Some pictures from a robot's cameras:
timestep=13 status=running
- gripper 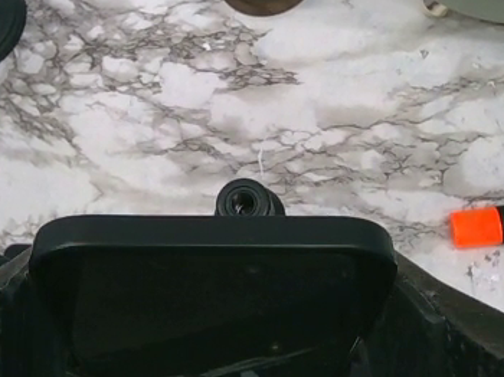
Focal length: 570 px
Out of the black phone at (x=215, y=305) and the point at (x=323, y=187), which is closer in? The black phone at (x=215, y=305)
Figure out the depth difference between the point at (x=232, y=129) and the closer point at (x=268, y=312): 35.6 cm
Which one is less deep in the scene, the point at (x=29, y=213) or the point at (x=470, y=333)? The point at (x=470, y=333)
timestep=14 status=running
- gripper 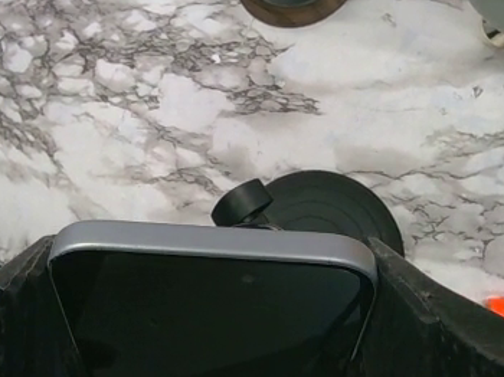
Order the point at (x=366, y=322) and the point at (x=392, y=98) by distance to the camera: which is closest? The point at (x=366, y=322)
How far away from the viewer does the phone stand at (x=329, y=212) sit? 36.4 cm
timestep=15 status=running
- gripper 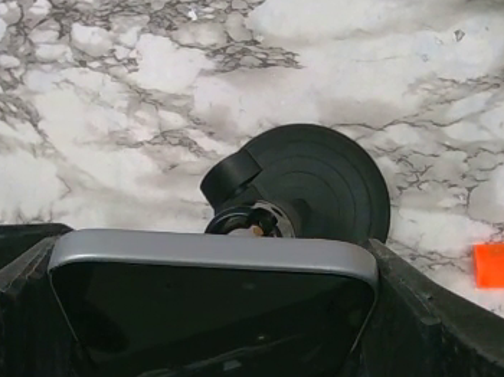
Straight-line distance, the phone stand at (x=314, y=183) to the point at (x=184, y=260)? 25.6 cm
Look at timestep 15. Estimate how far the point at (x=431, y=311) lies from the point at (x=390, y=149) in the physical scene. 28.4 cm
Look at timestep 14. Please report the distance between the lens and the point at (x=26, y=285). 10.8 cm
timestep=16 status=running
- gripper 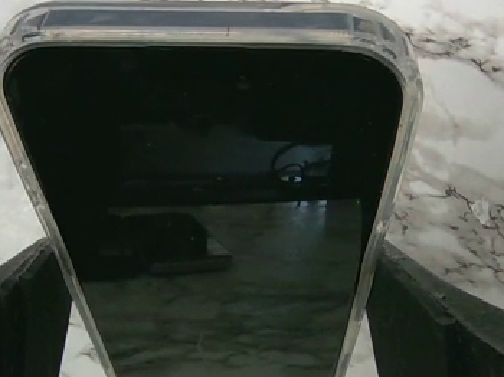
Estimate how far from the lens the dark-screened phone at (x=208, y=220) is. 12.3 cm
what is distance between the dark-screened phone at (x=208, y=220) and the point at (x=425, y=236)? 17.1 cm
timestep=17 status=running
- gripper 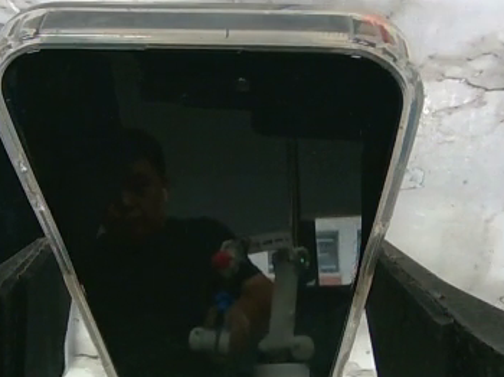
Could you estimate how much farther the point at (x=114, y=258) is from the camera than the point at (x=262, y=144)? 2.6 cm
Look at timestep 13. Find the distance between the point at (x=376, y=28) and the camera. 47.5 cm
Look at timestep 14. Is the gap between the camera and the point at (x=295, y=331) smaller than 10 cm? Nope
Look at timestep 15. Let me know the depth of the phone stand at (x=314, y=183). 36.2 cm
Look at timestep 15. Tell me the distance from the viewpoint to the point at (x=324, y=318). 12.6 cm
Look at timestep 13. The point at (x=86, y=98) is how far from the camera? 51.1 cm
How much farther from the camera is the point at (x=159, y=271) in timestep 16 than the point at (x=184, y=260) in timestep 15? 2.4 cm
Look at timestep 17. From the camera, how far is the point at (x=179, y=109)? 9.9 cm
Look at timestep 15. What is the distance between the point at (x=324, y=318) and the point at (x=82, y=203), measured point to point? 32.5 cm
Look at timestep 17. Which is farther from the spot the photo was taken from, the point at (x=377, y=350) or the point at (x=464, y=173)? The point at (x=464, y=173)
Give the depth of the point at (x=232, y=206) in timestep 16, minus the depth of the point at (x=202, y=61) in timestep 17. 2.8 cm
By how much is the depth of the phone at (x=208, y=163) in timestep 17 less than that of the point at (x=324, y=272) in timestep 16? 2.6 cm
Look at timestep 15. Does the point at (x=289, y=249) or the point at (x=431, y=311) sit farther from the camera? The point at (x=289, y=249)
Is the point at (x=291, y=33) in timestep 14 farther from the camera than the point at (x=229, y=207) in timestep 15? Yep
